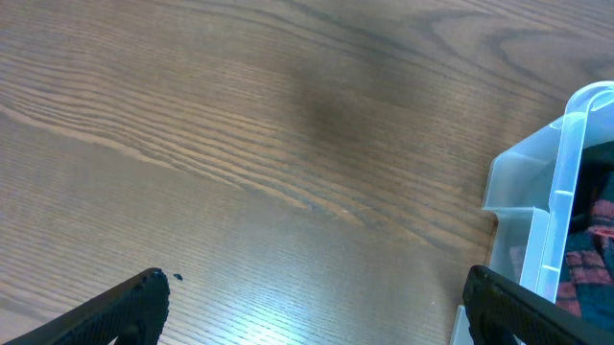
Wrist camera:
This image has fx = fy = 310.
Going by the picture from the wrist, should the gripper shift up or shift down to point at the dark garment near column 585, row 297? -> down
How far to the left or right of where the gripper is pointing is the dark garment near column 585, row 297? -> 8.7 inches right
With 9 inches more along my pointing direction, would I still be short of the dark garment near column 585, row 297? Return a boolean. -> false
